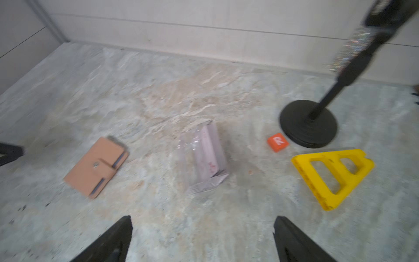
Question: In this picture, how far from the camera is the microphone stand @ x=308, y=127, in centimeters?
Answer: 32.0

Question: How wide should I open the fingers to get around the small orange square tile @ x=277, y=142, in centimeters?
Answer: 3.6

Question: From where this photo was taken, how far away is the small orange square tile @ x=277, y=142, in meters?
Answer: 0.306

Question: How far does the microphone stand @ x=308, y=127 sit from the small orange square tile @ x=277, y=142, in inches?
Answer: 3.2

